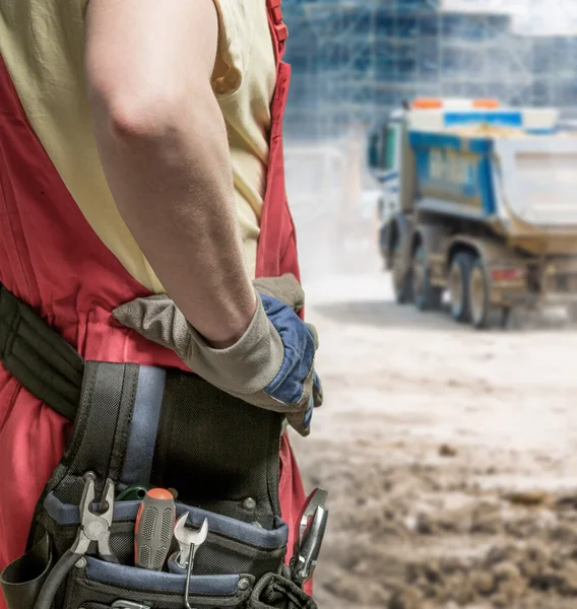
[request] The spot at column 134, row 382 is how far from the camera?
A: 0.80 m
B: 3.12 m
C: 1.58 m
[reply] C: 1.58 m
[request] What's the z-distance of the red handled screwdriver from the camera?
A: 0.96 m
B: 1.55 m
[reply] B: 1.55 m
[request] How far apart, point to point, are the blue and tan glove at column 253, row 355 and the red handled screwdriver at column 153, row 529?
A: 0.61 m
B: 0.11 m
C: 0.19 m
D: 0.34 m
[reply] C: 0.19 m
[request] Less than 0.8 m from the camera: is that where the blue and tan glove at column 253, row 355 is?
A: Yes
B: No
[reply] B: No
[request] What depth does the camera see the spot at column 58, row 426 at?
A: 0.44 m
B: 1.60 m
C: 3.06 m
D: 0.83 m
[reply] B: 1.60 m
